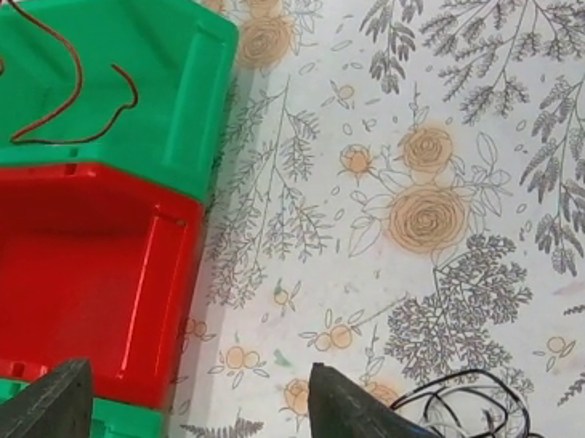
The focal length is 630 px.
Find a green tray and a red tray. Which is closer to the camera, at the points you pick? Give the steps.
Green tray: pixel (138, 24), depth ≈ 39.4 cm
Red tray: pixel (28, 271), depth ≈ 43.8 cm
Compare the depths: 39.4 < 43.8
Closer: green tray
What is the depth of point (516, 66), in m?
0.340
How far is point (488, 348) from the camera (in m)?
0.305
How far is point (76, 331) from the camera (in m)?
0.406
